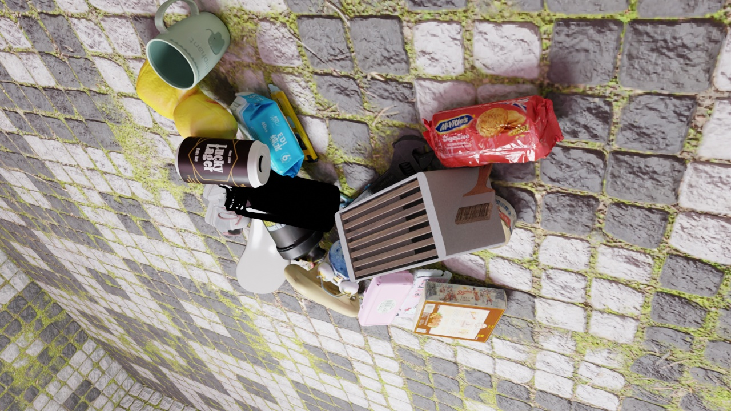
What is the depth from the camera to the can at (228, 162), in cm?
79.3
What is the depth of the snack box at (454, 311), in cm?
97.4
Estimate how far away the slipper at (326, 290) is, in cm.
107.3
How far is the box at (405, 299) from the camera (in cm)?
101.6
